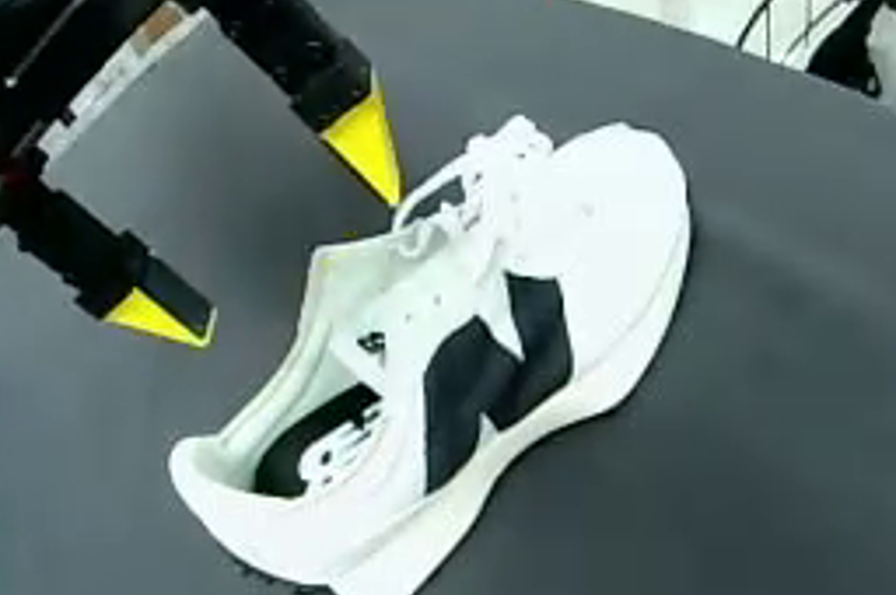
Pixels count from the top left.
Input: Is it true that the black insole is anywhere but the left half of the image?
Output: no
Input: If the arms must not cross, with one working from the image's left and the other from its right, which object goes to the left arm, the black insole or the shoe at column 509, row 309?
Output: the black insole
Input: If this picture were rotated 90 degrees clockwise, which of the black insole or the shoe would be further left?
Output: the black insole
Input: Sweeping your gaze down the frame from its upper edge, which would you notice first, the shoe or the black insole?
Output: the shoe
